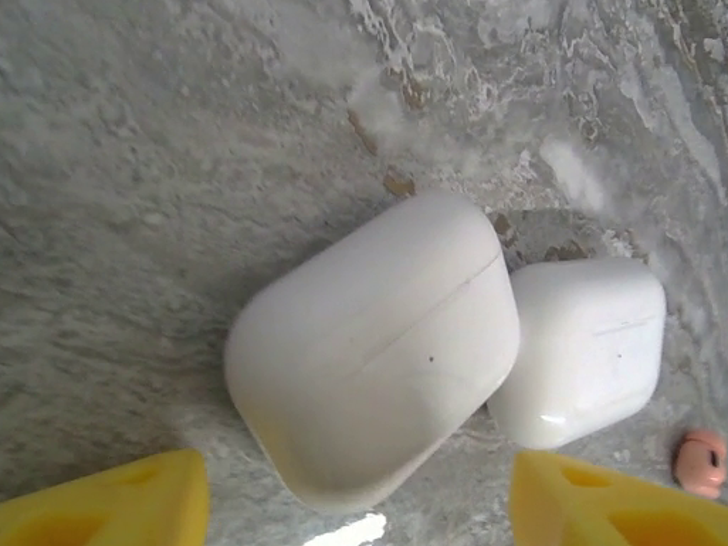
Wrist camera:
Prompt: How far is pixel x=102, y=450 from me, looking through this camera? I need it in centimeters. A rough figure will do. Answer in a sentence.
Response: In camera coordinates, pixel x=102, y=450 has a depth of 9 centimeters.

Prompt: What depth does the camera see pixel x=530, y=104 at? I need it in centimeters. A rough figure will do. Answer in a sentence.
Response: Looking through the camera, pixel x=530, y=104 is about 14 centimeters away.

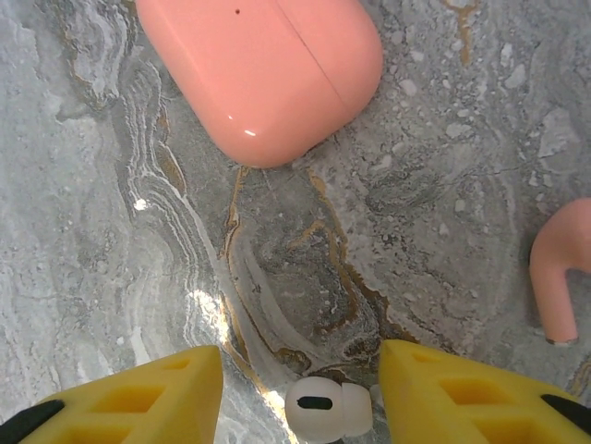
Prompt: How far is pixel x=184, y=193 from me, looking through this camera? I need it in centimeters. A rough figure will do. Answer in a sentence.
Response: In camera coordinates, pixel x=184, y=193 has a depth of 10 centimeters.

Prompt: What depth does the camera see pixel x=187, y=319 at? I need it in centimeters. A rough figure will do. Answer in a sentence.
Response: Looking through the camera, pixel x=187, y=319 is about 11 centimeters away.

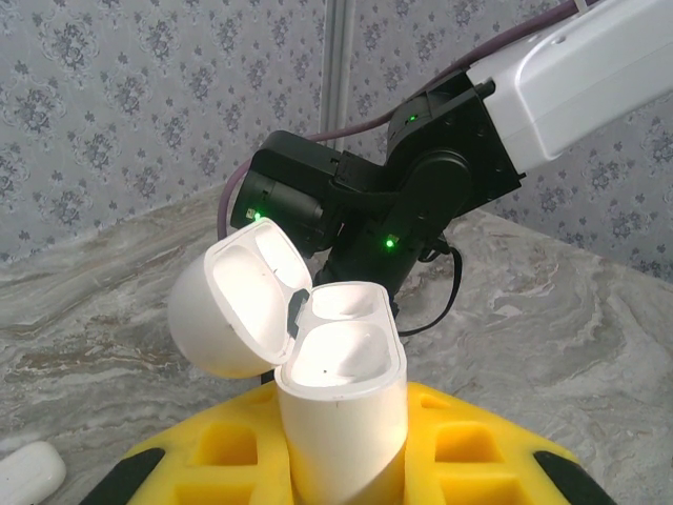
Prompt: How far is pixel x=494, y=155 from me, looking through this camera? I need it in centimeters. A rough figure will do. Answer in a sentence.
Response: In camera coordinates, pixel x=494, y=155 has a depth of 22 centimeters.

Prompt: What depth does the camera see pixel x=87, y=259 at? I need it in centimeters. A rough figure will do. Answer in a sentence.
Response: Looking through the camera, pixel x=87, y=259 is about 52 centimeters away.

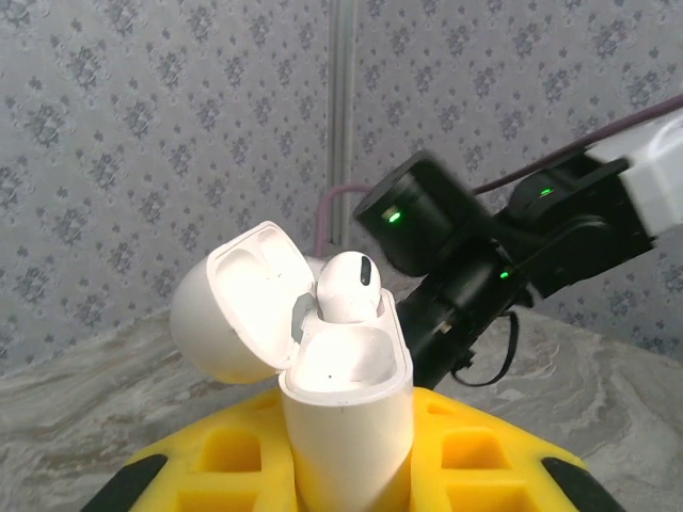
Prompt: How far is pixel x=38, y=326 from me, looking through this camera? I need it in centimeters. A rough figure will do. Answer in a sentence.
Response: In camera coordinates, pixel x=38, y=326 has a depth of 56 centimeters.

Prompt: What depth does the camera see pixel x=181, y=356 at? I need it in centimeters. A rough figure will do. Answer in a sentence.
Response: Looking through the camera, pixel x=181, y=356 is about 57 centimeters away.

